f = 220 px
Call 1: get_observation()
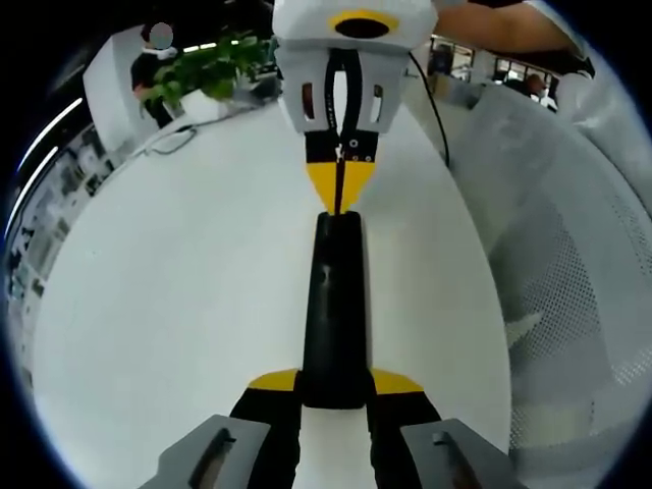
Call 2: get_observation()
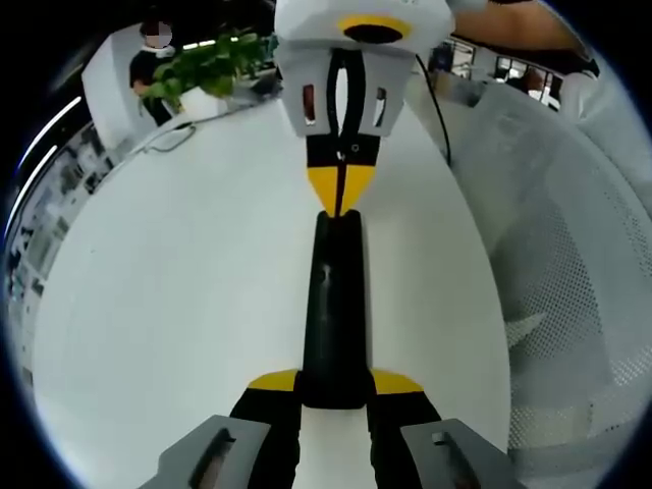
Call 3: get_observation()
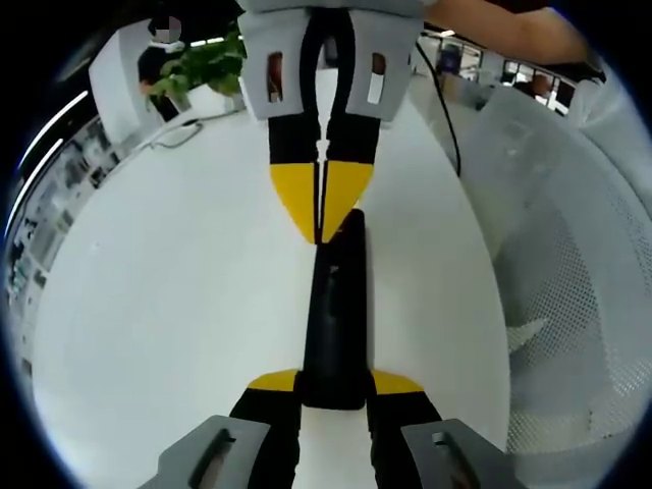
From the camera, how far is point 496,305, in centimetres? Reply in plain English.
Somewhere near 14.1 centimetres.
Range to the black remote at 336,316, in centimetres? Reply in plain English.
That's 13.3 centimetres.
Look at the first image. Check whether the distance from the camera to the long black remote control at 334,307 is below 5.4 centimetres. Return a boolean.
False
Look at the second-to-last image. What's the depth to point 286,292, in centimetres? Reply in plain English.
Roughly 15.7 centimetres.
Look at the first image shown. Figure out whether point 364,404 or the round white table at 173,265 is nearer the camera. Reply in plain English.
Point 364,404 sits closer.
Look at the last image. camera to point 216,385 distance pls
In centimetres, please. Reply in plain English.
11.9 centimetres from the camera.
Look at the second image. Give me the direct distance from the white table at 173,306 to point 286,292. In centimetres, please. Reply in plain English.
Around 11.2 centimetres.
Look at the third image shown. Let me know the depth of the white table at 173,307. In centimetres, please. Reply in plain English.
It's 15.1 centimetres away.
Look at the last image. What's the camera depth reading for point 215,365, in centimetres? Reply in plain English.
The camera is 12.7 centimetres from point 215,365.
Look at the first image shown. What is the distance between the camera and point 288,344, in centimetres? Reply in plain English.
It's 13.6 centimetres away.
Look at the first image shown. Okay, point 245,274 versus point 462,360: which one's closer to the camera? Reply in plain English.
Point 462,360 sits closer.
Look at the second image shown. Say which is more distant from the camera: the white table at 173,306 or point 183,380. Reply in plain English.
The white table at 173,306 sits farther back.
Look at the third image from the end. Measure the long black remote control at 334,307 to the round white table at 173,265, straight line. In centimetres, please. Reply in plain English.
I get 17.4 centimetres.
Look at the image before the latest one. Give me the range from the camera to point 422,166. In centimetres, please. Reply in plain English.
Its depth is about 24.0 centimetres.
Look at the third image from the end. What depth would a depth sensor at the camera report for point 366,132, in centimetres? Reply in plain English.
The depth is 12.5 centimetres.
